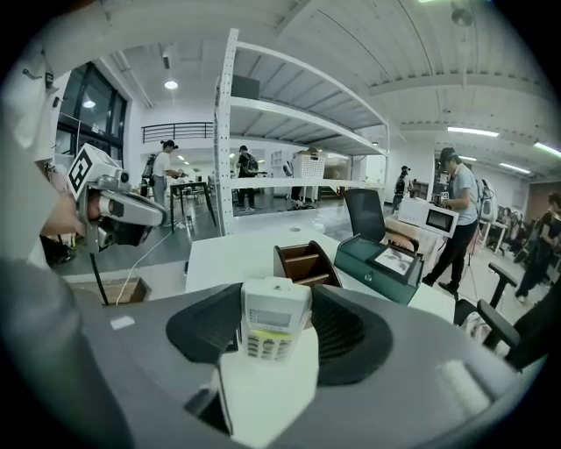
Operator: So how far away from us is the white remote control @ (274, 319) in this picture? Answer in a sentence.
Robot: Looking through the camera, the white remote control @ (274, 319) is about 10.1 cm away.
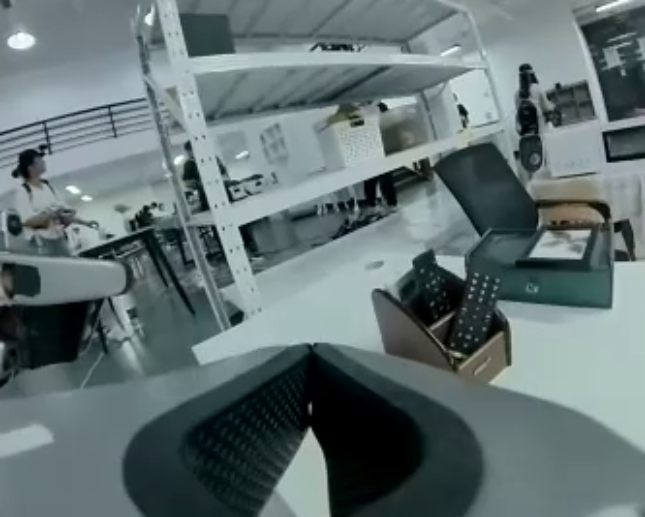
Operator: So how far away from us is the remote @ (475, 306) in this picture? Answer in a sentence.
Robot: Looking through the camera, the remote @ (475, 306) is about 33.9 cm away.
